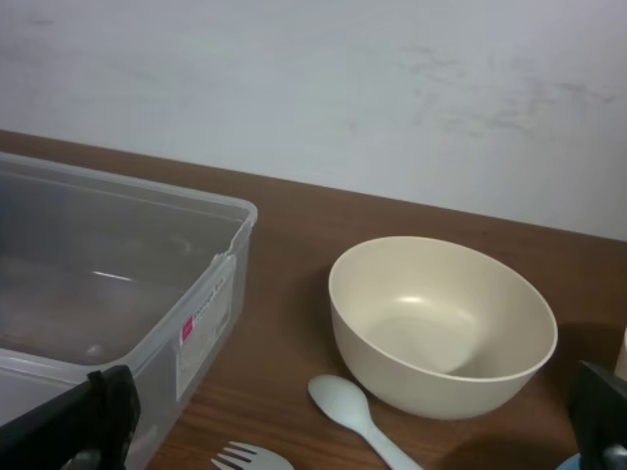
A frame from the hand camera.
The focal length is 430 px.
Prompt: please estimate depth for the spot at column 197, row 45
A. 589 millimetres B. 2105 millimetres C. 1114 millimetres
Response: A.

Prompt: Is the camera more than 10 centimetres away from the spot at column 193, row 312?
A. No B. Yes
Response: B.

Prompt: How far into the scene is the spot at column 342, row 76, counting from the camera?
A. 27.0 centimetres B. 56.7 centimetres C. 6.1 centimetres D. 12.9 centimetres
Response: B.

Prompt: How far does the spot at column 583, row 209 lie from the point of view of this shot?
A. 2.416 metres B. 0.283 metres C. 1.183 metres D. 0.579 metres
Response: D.

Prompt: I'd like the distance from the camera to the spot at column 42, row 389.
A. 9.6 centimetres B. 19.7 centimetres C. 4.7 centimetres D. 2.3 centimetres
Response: B.

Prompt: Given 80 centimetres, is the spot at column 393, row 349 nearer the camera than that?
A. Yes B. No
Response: A.

